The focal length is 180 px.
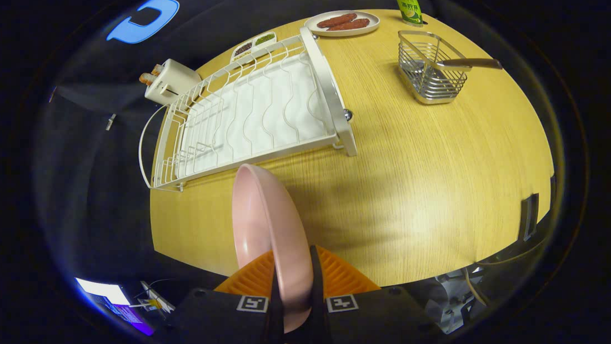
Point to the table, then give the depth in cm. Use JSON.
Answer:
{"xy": [440, 181], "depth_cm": 17.9}

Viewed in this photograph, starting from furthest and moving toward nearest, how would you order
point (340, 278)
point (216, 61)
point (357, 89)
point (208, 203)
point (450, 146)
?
point (216, 61), point (208, 203), point (357, 89), point (450, 146), point (340, 278)

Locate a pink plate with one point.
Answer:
[265, 223]

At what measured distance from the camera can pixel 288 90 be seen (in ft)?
0.973

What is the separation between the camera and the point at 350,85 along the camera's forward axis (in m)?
0.272

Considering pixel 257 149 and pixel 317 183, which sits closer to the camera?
pixel 317 183

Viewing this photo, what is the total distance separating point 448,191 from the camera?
0.561 feet

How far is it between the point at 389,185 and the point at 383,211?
3.8 centimetres

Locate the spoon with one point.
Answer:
(467, 64)

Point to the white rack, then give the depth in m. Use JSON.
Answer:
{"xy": [251, 109], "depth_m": 0.316}

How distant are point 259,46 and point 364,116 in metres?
0.388

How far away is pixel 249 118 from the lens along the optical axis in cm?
31.1

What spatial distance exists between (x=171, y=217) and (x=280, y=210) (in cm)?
42.6

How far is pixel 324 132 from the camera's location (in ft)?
0.845

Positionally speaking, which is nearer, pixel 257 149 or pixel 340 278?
pixel 340 278

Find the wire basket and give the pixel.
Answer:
(431, 70)

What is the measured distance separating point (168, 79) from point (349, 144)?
49.0 cm

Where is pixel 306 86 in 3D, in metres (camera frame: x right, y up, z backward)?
(0.002, 0.172, -0.287)

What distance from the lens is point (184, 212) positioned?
13.55 inches

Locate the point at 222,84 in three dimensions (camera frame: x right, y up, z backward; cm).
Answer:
(-21.9, 27.0, -39.9)

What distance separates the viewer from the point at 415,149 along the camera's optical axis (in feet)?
0.666

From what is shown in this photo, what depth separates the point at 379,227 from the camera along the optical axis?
0.657ft
